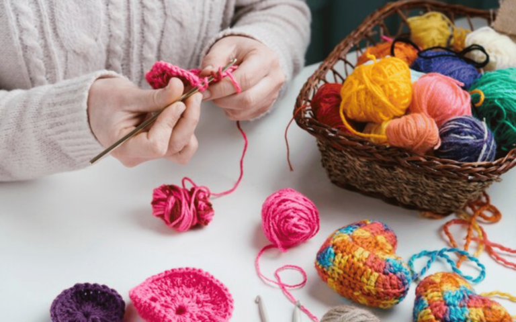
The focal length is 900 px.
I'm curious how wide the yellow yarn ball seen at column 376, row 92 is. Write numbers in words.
One hundred two millimetres.
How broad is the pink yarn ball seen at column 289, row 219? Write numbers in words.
Sixty-four millimetres.
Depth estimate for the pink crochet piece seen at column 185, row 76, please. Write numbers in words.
One thousand six millimetres.
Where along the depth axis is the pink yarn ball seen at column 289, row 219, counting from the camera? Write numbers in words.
One thousand five millimetres.
